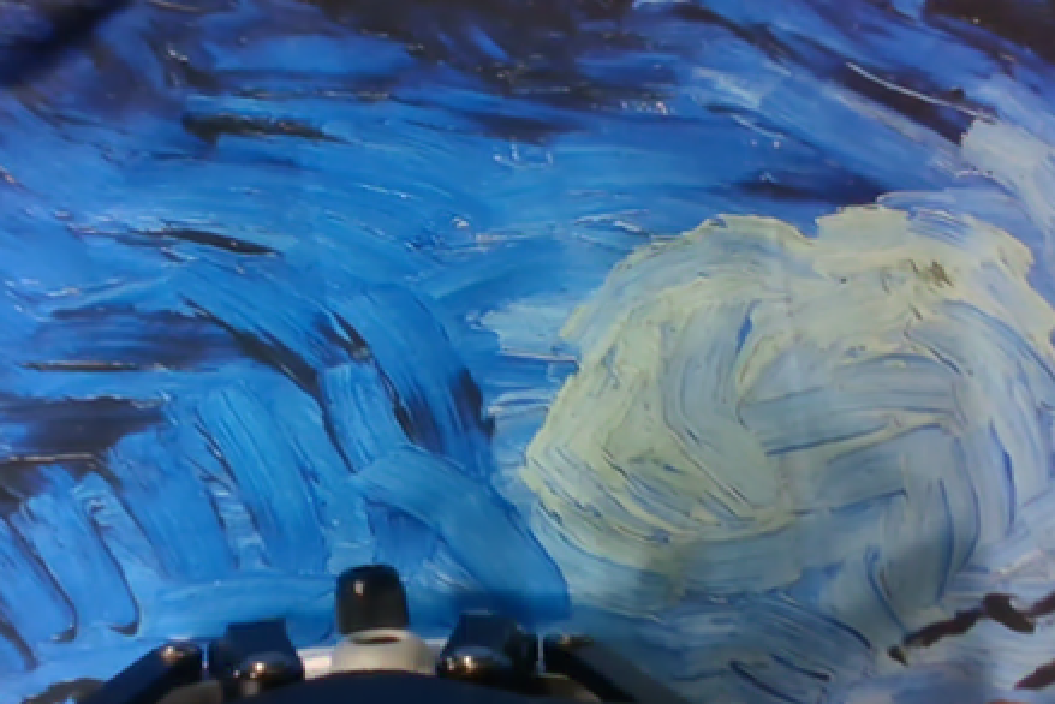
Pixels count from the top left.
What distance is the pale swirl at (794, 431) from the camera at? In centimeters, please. 43.1 cm
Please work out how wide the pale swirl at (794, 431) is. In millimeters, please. 197 mm
